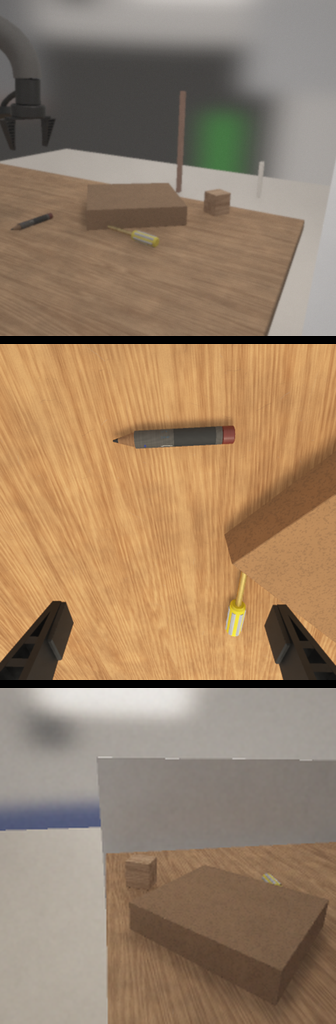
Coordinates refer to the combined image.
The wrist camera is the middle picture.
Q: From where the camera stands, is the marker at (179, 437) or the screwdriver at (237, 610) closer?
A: the marker
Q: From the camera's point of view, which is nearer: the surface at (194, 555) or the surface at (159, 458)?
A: the surface at (159, 458)
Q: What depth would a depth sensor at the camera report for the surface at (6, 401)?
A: approximately 10 in
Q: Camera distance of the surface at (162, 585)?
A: approximately 16 in
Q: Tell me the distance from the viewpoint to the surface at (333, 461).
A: approximately 11 in
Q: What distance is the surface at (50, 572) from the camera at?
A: approximately 15 in
